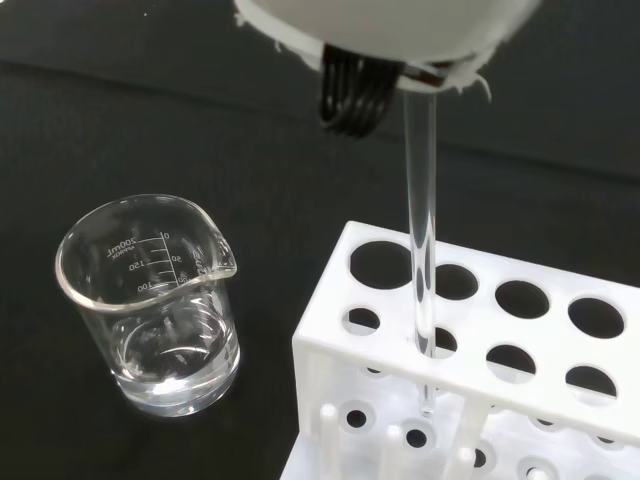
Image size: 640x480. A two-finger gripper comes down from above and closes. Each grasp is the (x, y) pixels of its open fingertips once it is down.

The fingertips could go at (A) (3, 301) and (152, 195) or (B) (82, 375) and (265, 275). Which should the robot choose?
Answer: B

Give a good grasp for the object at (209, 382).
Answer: [[52, 324], [246, 258]]

